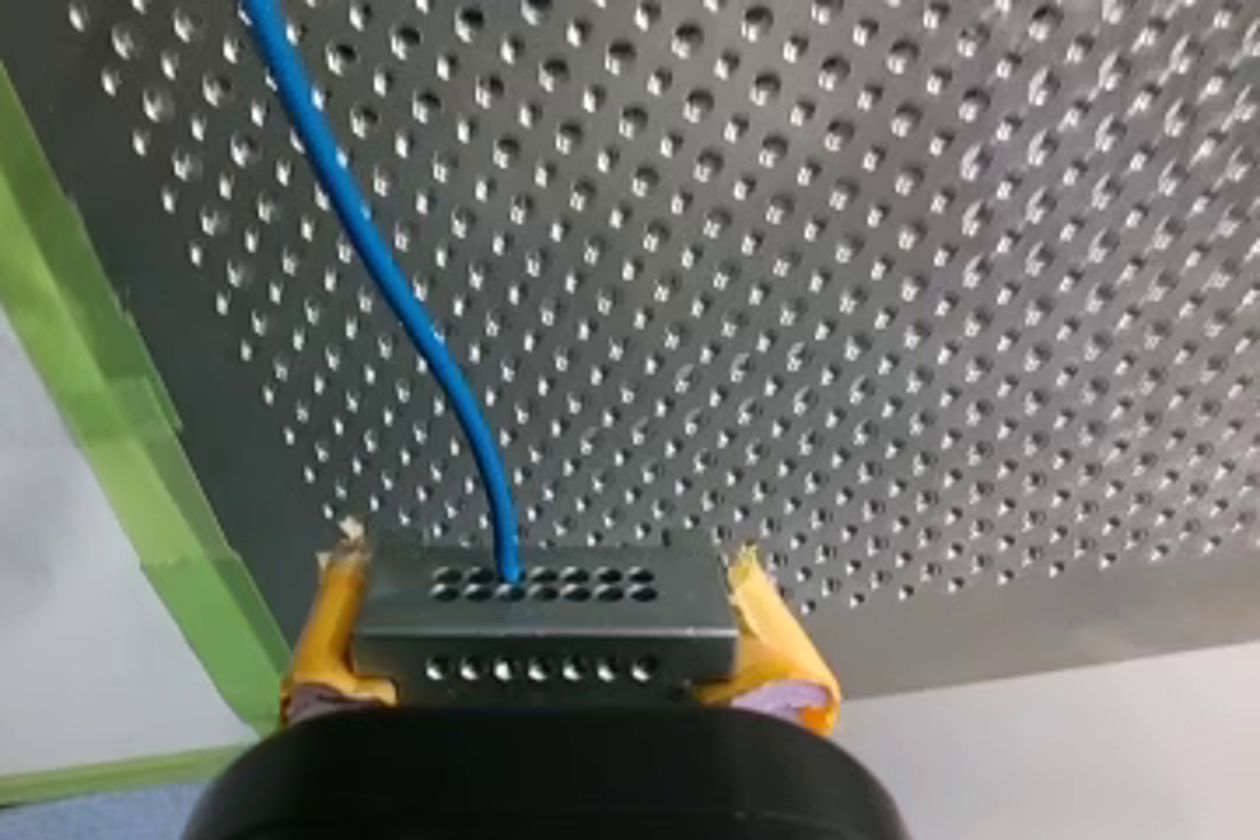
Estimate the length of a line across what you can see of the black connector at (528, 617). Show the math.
Actual size ≈ 4.0 cm
Opposite edges: (358, 617), (733, 617)
Size in the image = 733 − 358 = 375 px
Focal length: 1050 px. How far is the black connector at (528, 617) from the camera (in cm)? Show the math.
Distance = focal length × actual size / size in the image = 1050 × 4.0 / 375 = 11.2 cm
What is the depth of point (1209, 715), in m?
0.499
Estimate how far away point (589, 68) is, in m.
0.315
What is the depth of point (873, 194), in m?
0.338
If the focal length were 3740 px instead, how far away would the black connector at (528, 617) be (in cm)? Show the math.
Distance = focal length × actual size / size in the image = 3740 × 4.0 / 375 = 39.9 cm
